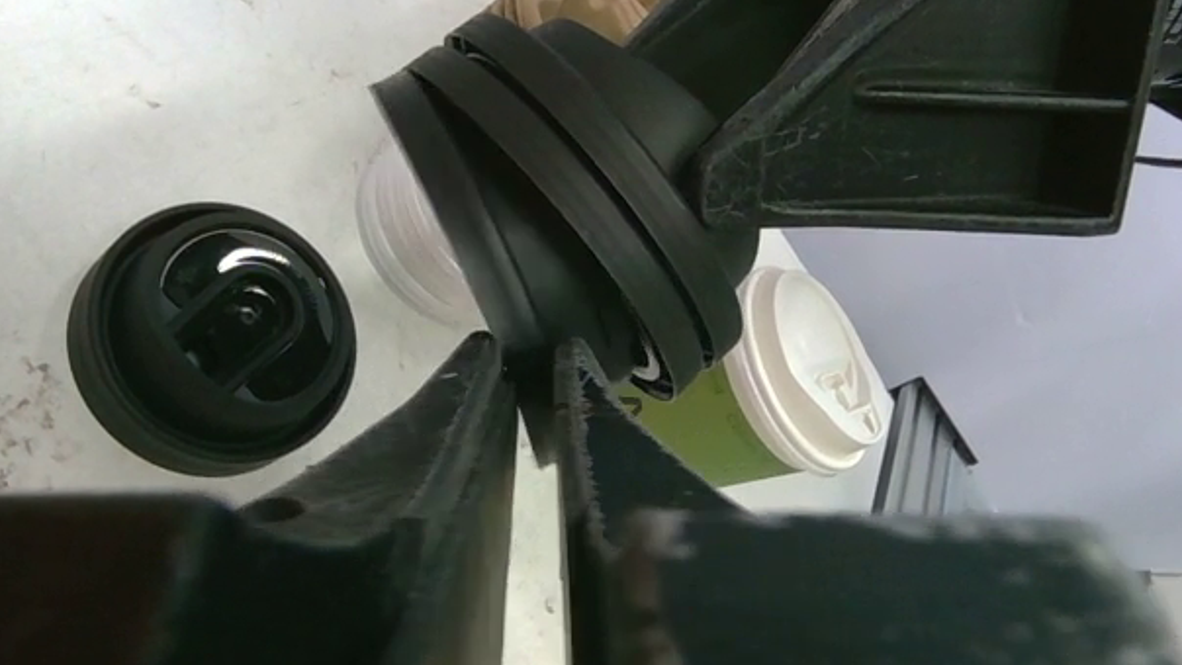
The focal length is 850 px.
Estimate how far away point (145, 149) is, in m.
0.301
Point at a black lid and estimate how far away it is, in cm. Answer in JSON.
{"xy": [208, 319], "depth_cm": 25.8}
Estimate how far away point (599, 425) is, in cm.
10.0
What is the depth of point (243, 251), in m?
0.277
